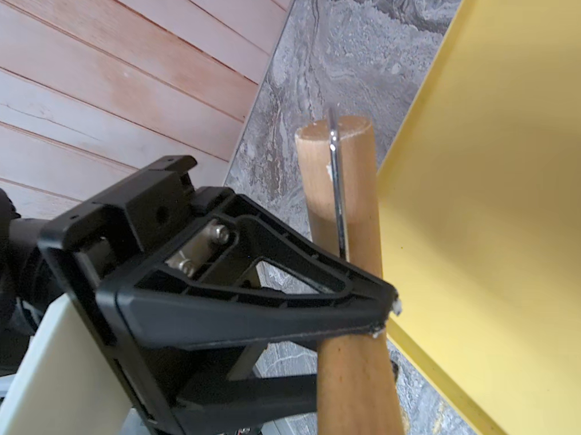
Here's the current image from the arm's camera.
Q1. depth from camera for pixel (467,406)
I need it in centimeters.
A1. around 22.6 cm

Q2. I want to know how far pixel (387,404) is from the camera. I need it in centimeters.
A2. around 9.1 cm

Q3. is the camera less than 40 cm away from pixel (60,199)
Answer yes or no.
A3. no

Q4. How much further from the lens than pixel (202,197) is pixel (103,124) (centimeters)?
A4. around 47.5 cm

Q5. Looking at this photo, what's the depth of pixel (423,332) (centimeters)?
A5. around 27.0 cm

